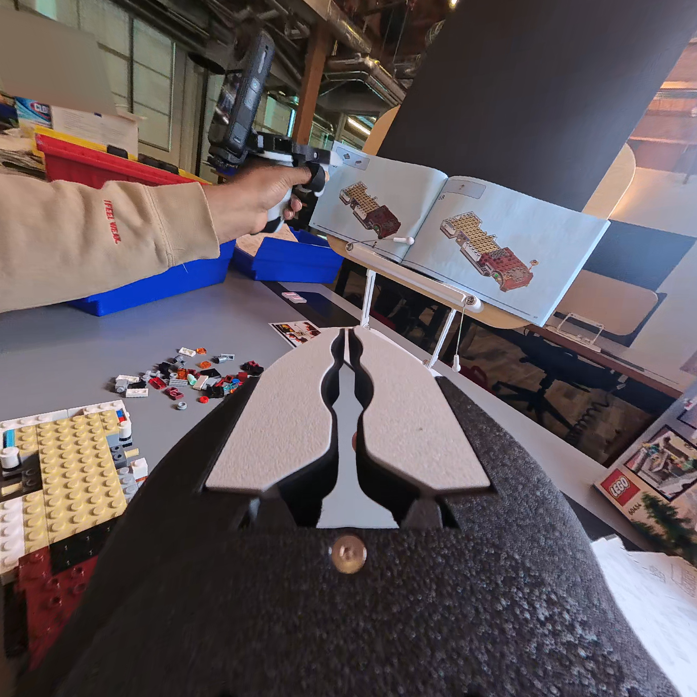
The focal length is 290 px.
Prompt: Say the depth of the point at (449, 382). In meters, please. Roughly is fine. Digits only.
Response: 0.09

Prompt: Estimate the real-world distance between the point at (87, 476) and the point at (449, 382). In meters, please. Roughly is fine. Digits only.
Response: 0.22

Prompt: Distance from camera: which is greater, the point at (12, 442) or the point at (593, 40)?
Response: point at (593, 40)

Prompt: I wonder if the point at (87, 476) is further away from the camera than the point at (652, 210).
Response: No

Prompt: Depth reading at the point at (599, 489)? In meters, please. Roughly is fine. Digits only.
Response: 0.37

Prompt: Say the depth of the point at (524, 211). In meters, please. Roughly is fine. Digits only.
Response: 0.34

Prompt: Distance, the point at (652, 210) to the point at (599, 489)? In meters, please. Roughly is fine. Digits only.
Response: 5.95

